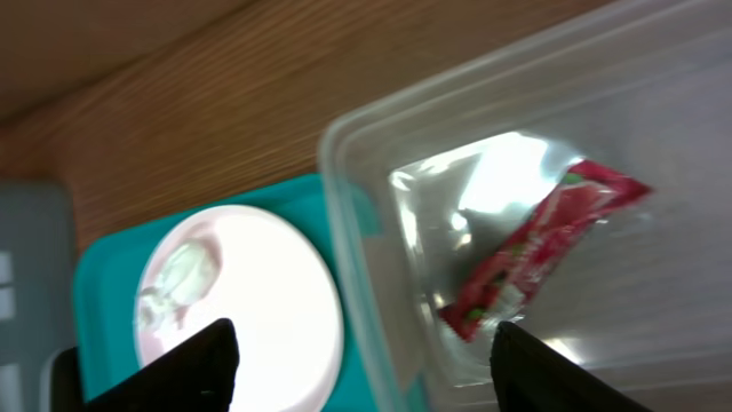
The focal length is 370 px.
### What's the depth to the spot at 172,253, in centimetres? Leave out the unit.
29.8

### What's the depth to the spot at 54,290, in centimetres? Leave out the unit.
34.6

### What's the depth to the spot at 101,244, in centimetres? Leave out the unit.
34.1

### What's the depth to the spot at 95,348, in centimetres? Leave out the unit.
34.4

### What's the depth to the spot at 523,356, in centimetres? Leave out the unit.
7.7

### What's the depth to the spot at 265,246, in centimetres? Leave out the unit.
29.5

